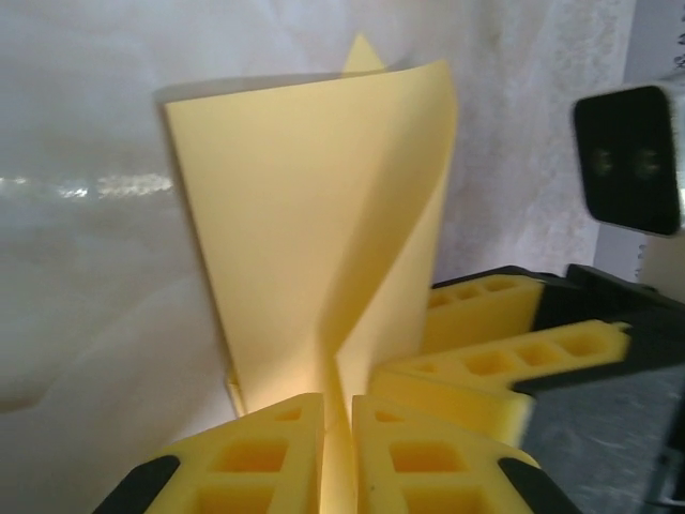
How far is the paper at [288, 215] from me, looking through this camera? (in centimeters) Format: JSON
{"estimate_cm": 10.4}
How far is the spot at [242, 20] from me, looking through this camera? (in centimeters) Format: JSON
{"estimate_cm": 8.5}
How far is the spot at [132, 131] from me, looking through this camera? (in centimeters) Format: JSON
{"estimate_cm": 7.2}
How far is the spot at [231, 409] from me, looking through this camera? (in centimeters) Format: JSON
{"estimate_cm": 10.1}
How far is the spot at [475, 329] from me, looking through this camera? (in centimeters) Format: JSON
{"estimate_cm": 12.5}
